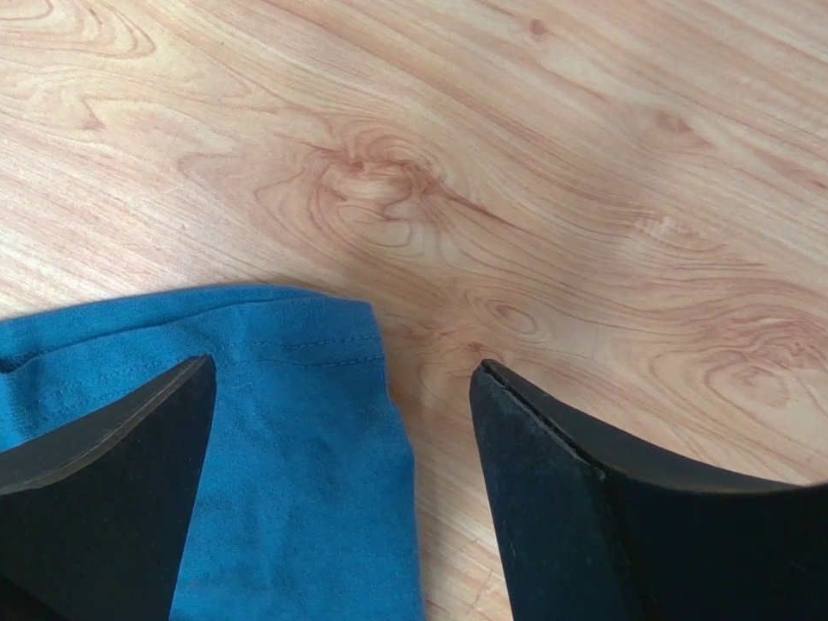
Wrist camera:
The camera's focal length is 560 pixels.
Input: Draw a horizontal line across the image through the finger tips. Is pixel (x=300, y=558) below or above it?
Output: below
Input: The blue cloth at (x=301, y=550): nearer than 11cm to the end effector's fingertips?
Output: yes
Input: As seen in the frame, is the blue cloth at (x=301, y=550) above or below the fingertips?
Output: below
